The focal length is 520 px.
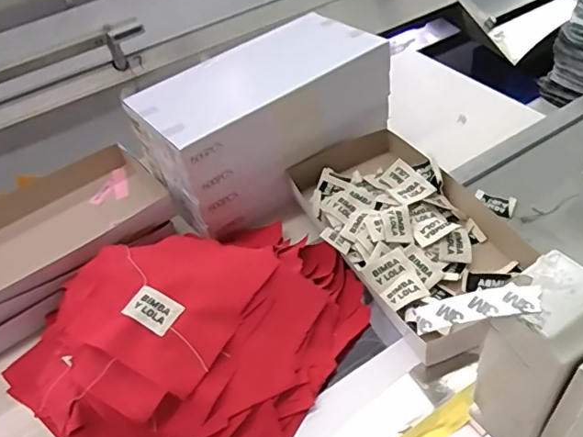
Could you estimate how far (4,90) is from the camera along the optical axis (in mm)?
1037

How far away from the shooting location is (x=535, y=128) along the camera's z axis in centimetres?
74.8

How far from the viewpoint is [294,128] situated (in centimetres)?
62.3

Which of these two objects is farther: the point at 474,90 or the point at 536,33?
the point at 536,33

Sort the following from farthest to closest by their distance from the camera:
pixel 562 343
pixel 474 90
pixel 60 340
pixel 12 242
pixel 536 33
pixel 536 33, pixel 474 90, pixel 12 242, pixel 60 340, pixel 562 343

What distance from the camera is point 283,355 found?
0.484 meters

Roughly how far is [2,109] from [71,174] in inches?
17.57

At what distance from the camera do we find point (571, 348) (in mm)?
224

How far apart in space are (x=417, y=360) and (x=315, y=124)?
0.980ft

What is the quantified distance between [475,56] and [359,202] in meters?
1.391

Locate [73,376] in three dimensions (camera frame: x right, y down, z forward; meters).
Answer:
(-0.208, 0.152, 0.492)

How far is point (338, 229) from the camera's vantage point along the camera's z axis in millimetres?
599

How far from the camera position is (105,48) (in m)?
1.106

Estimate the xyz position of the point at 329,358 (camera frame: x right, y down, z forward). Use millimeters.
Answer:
(37, 137, 498)

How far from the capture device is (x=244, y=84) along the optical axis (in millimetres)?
674

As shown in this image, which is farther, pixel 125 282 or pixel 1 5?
pixel 1 5

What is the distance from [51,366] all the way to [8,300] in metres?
0.091

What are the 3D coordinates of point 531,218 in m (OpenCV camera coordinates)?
(0.285, 0.000, 0.615)

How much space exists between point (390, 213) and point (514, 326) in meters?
0.358

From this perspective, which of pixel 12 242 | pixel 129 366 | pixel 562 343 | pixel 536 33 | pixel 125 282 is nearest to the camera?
pixel 562 343

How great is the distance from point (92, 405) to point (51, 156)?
29.17 inches

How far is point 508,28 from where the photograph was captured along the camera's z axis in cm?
130.8

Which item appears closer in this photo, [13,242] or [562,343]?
[562,343]
